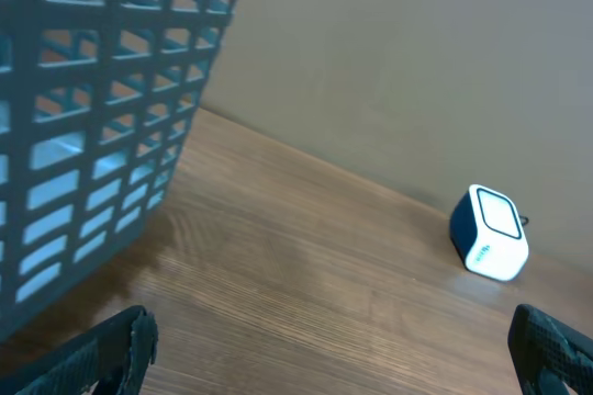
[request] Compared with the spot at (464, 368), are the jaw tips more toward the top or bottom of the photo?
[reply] Top.
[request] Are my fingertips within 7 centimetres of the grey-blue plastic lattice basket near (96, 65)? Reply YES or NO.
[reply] NO.
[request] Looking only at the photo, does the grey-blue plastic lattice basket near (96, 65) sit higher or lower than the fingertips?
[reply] Higher.
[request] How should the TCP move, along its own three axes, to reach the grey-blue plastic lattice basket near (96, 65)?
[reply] 9.7 centimetres to the left, 5.8 centimetres up, 8.5 centimetres forward.
